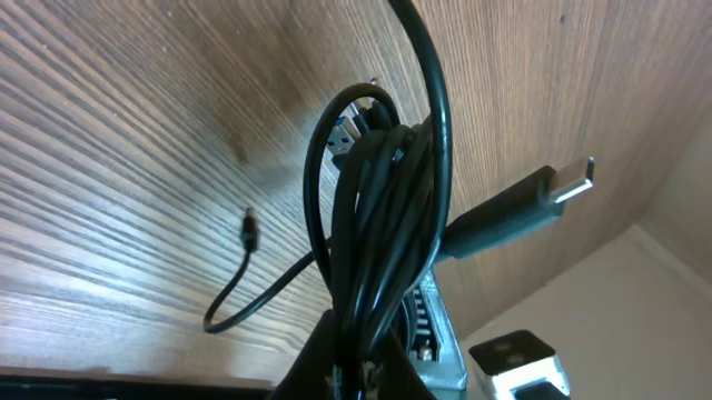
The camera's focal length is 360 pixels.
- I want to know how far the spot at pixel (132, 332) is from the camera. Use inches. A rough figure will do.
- 11 inches
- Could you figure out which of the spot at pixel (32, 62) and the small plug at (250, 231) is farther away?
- The small plug at (250, 231)
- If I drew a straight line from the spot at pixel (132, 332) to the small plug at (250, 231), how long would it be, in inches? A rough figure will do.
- 5 inches
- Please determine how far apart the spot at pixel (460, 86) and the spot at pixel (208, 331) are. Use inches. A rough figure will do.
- 12 inches
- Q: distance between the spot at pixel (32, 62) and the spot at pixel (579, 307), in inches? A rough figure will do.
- 37 inches
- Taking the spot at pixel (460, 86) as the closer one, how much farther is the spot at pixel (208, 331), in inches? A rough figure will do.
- 3 inches
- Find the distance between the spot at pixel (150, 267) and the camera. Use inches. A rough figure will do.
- 9 inches
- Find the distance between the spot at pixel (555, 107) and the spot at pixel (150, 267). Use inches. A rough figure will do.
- 14 inches
